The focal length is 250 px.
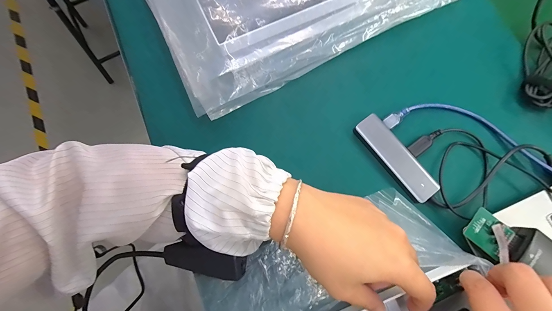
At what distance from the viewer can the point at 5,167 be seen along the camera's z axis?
19.6cm

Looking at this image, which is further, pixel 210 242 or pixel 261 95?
pixel 261 95

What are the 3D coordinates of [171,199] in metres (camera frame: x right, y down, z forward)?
(-0.081, 0.034, 0.190)

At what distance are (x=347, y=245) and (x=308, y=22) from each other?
0.769 ft

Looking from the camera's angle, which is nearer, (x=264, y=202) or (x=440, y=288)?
(x=264, y=202)

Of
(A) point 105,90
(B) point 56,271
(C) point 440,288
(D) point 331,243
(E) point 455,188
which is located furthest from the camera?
(A) point 105,90

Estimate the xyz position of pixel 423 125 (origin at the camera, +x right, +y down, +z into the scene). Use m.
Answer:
(0.164, -0.033, 0.273)

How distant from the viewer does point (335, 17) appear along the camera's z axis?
279mm

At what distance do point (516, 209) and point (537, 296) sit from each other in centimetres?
11.5

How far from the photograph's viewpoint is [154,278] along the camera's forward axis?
43.8 centimetres

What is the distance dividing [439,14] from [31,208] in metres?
0.452

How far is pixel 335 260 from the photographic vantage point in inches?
6.85

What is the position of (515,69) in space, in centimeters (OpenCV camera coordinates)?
(28.3, -10.2, 28.9)

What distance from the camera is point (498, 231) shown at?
215mm

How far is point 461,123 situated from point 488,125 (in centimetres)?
3.0

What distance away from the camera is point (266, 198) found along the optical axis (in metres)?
0.180

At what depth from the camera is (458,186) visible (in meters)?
0.270

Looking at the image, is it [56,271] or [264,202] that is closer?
[264,202]

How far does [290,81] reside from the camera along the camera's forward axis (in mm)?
287

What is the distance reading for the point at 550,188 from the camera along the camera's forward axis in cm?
24.7

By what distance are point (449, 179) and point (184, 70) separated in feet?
1.028

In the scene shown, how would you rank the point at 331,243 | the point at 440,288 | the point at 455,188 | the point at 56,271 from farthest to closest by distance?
the point at 455,188, the point at 440,288, the point at 56,271, the point at 331,243

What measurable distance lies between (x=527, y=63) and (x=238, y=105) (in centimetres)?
34.5
